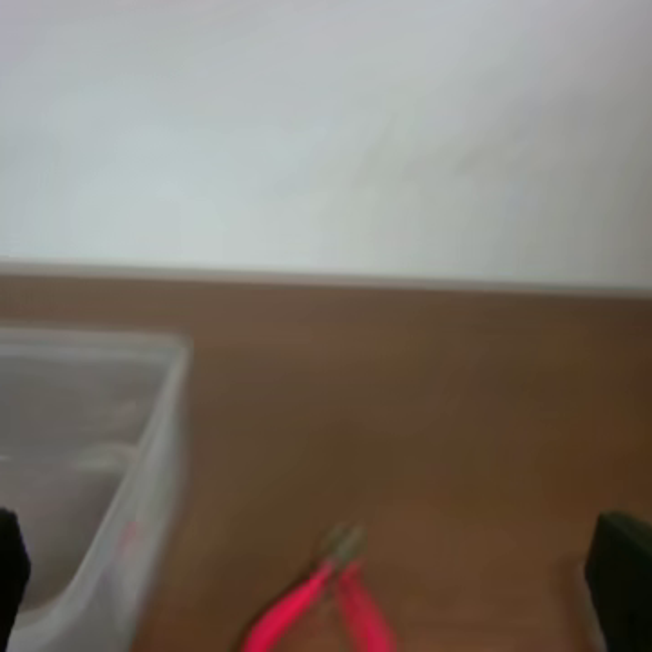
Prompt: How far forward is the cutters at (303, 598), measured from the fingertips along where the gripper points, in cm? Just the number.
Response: 15.7

